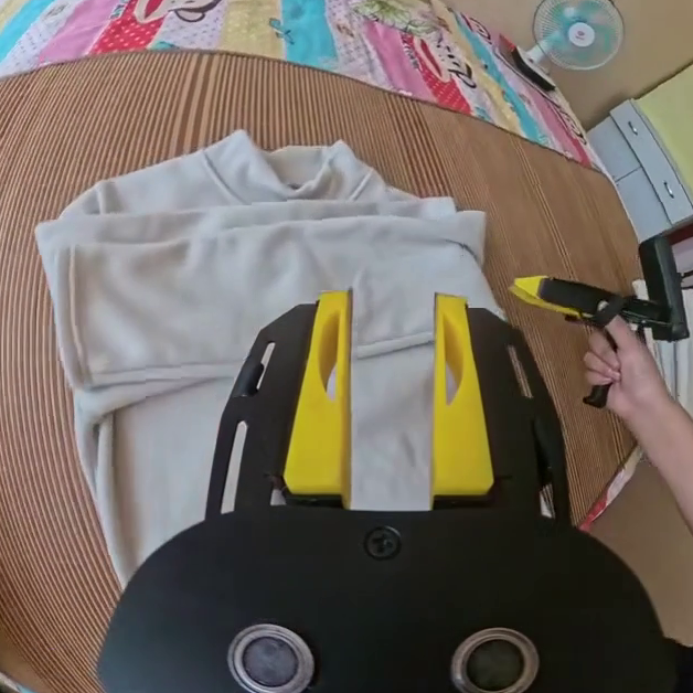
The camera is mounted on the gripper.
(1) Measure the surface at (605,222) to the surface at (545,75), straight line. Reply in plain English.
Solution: Measured in 3D, the distance from the surface at (605,222) to the surface at (545,75) is 76.2 centimetres.
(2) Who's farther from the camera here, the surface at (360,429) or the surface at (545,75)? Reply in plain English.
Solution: Depth comparison of the surface at (360,429) and the surface at (545,75): the farther is the surface at (545,75).
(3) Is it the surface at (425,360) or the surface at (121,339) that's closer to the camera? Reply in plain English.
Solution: Comparing the surface at (425,360) with the surface at (121,339), the nearer to the camera is the surface at (121,339).
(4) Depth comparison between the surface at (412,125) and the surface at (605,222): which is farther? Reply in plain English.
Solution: Of the surface at (412,125) and the surface at (605,222), the one farther from the camera is the surface at (605,222).
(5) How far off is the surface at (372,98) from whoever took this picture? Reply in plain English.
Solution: The camera is separated from the surface at (372,98) by 42.5 centimetres.
